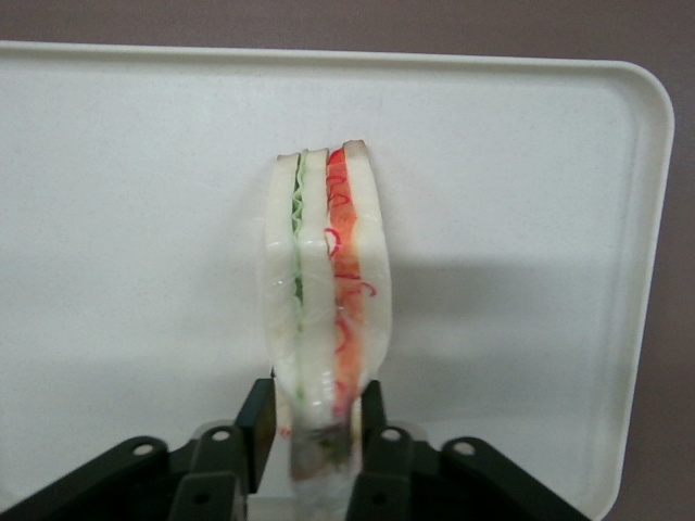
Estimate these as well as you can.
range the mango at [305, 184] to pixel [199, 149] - no mango in this image
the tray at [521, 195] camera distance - 0.22 m
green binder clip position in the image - not found
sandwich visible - yep
